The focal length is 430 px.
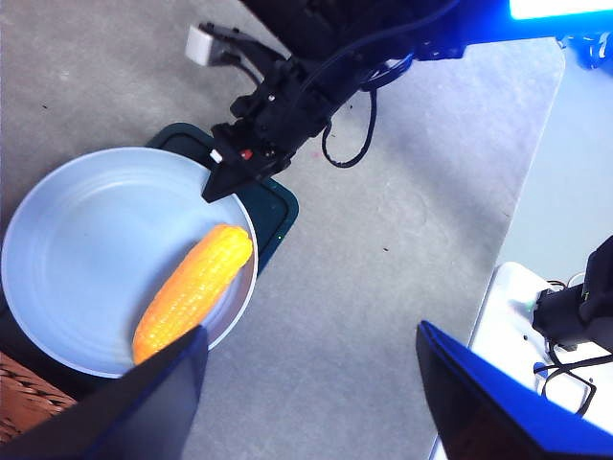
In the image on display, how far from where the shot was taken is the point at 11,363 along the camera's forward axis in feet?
0.97

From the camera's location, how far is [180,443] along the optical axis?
0.10m

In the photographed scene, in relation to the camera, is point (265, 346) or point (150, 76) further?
point (150, 76)

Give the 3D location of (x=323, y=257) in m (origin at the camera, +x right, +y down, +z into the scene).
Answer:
(0.010, 0.029, 0.463)

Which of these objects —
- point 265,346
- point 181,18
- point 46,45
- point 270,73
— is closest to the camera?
point 270,73

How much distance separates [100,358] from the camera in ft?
1.15

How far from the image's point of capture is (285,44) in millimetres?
291

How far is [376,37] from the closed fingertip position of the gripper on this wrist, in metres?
0.20

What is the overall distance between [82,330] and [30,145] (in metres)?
0.19

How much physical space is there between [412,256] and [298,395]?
200mm

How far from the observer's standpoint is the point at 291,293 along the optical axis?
43.8cm

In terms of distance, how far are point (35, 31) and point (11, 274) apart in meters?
0.28

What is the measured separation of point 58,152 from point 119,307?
16.5 cm

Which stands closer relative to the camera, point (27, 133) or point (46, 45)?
point (27, 133)

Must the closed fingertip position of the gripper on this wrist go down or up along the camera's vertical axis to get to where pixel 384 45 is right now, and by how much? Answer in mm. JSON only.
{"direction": "up", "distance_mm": 145}

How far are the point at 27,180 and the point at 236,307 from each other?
227 millimetres

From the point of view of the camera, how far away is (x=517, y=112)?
2.112 feet

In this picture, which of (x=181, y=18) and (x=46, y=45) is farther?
(x=181, y=18)

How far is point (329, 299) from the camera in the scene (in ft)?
1.47

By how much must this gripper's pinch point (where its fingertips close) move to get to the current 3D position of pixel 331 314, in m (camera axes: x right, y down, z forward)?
(0.017, 0.056, 0.319)

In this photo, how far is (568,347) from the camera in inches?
19.28

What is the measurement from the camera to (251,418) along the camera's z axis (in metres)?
0.39

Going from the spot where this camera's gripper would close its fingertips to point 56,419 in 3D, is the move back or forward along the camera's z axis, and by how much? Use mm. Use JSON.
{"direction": "back", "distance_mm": 47}

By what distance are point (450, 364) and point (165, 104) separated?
45.5 centimetres

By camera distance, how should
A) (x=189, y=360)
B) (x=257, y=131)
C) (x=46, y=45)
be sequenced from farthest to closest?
1. (x=46, y=45)
2. (x=257, y=131)
3. (x=189, y=360)

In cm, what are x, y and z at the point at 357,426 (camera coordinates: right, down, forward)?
(4.1, 18.4, 41.0)

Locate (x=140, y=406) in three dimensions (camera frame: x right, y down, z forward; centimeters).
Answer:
(-3.3, 3.4, 8.4)
